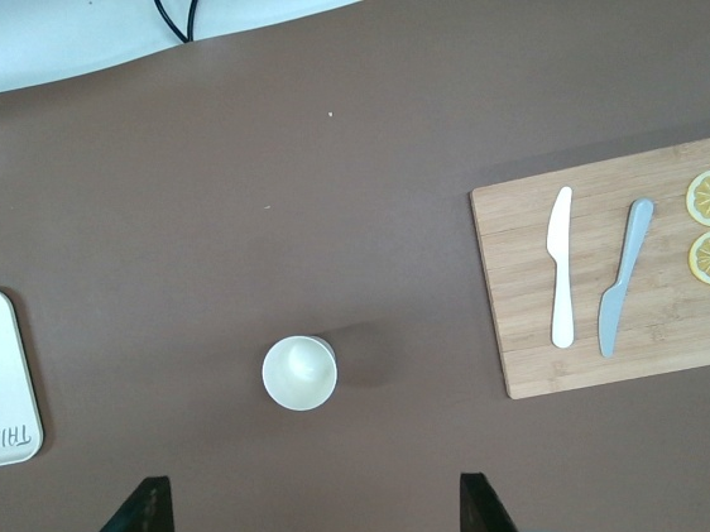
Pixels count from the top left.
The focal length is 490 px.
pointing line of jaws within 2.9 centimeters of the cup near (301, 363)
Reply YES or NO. NO
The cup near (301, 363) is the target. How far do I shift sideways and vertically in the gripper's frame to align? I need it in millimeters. Move the gripper 38 millimeters left and 50 millimeters down.
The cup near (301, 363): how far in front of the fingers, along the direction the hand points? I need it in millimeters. Around 385 millimeters to go.
